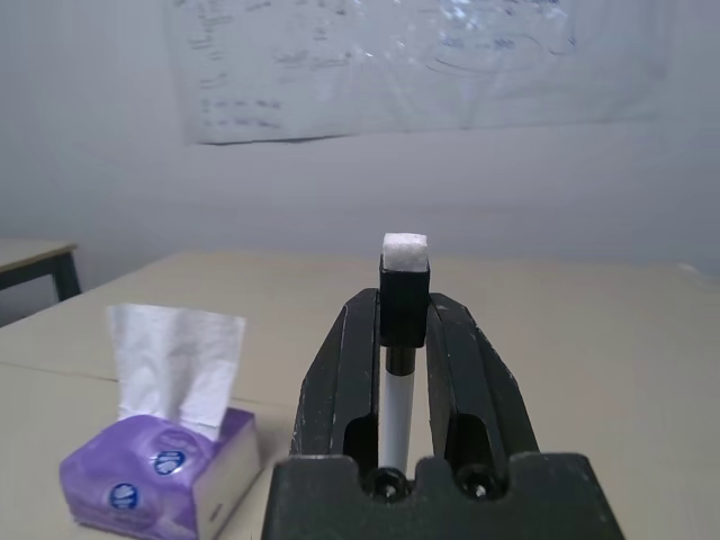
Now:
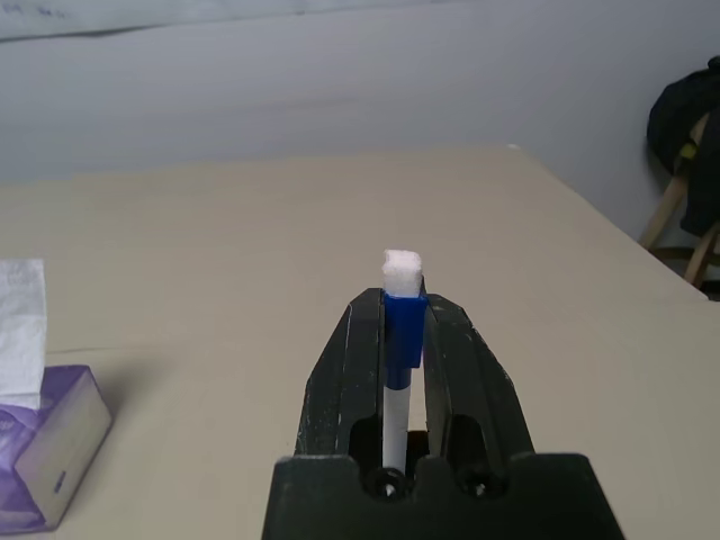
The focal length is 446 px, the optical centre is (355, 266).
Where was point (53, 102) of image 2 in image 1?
[251, 190]
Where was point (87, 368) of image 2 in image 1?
[252, 416]
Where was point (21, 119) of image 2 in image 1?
[226, 201]
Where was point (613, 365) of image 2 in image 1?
out of view
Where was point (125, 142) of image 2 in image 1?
[298, 226]
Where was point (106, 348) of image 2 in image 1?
[263, 403]
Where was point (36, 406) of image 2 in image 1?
[214, 438]
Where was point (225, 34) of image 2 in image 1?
[398, 144]
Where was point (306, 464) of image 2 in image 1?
on the gripper
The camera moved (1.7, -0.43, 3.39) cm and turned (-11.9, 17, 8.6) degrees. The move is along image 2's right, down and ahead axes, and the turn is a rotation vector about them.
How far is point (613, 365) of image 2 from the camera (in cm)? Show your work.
Match in image 1: out of view, so can't triangulate
Estimated depth ≈ 38.9 cm
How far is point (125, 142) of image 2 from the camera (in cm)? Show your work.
Match in image 1: (298, 226)
Lens distortion: small
Corrected for the turn = (298, 226) rotated by (11.9, -17, -8.6) degrees = (134, 142)
Disparity in x = 134 - 125 = 9 px, too small to triangulate
Estimated depth ≈ 130.9 cm
